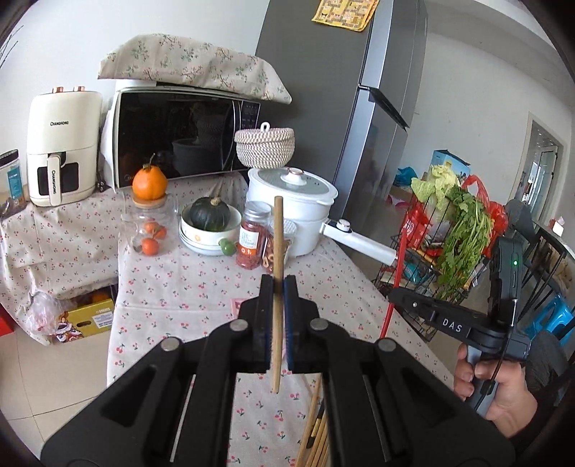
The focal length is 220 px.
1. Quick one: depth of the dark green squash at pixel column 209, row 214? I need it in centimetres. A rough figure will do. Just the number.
49
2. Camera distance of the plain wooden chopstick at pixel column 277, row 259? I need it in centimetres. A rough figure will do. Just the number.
13
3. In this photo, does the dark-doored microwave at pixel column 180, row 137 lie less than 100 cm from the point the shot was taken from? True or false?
true
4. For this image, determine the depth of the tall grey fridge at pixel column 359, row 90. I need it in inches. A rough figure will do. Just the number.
23
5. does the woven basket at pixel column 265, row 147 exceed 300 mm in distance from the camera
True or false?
true
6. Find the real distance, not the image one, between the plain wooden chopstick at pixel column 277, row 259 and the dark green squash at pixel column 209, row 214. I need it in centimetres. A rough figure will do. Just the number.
39
